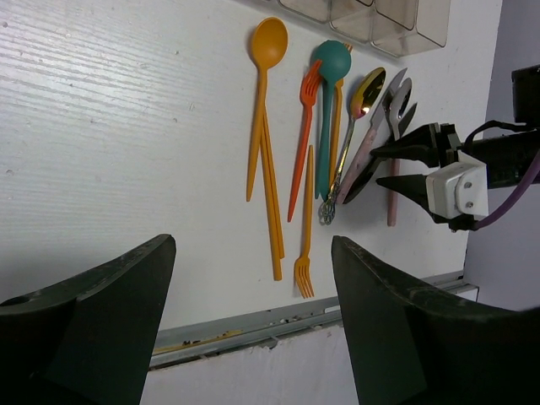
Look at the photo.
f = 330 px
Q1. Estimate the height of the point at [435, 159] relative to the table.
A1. 10.1 cm.

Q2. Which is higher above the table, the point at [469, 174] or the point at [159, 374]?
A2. The point at [469, 174].

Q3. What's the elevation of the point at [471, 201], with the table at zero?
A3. 15.7 cm.

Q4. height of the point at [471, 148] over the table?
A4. 12.6 cm.

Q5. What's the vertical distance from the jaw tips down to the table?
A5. 15.8 cm.

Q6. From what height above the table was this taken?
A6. 27.7 cm.

